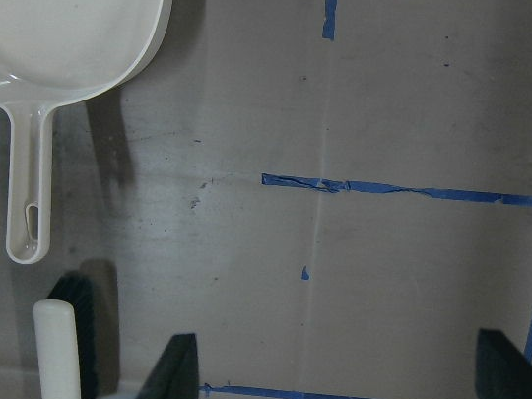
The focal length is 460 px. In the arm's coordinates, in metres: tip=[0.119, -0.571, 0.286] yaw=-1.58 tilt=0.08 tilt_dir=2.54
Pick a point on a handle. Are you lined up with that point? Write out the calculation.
Handle: pixel (30, 150)
Spot straight below the gripper: (327, 189)
Offset right in the image ≈ -0.240 m
Offset up in the image ≈ 0.050 m
Image right, in the arm's axes = (cos(yaw), sin(yaw)) = (cos(-1.58), sin(-1.58)) = (-0.009, -1.000)
Image up, in the arm's axes = (-sin(yaw), cos(yaw)) = (1.000, -0.009)
Move = offset right × image right + offset up × image up = -0.240 × (-0.009, -1.000) + 0.050 × (1.000, -0.009) = (0.052, 0.240) m
Goal = tip + move = (0.119, -0.571) + (0.052, 0.240) = (0.171, -0.331) m
Length of the move = √(0.052² + 0.240²) = 0.246 m
Lined up (within 0.02 m)? 0.246 ≥ 0.02, so no
